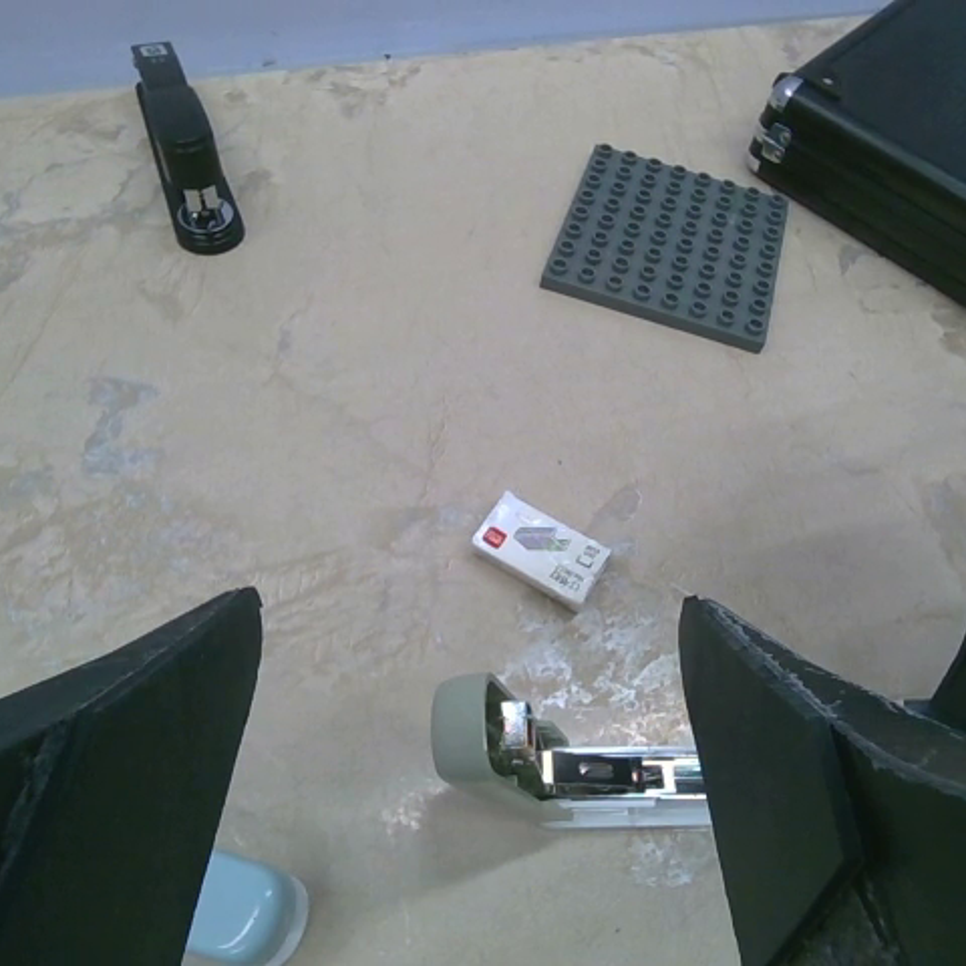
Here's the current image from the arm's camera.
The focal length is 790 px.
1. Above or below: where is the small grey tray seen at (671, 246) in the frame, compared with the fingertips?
above
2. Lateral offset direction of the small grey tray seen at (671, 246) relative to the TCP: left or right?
right
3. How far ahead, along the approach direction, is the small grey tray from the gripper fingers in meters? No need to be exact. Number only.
0.33
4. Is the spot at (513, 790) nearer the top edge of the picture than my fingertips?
no
